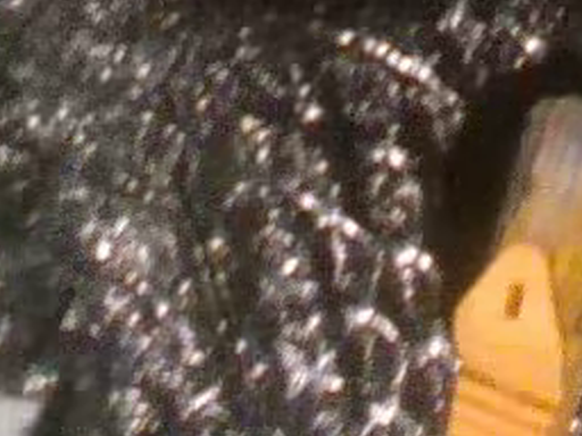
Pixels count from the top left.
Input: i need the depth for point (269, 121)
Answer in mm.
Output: 142 millimetres
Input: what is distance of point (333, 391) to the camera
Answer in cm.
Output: 15.7 centimetres
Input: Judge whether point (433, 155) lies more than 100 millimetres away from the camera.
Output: yes
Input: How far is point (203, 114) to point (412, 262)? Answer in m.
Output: 0.027 metres
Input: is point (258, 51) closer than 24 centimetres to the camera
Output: yes
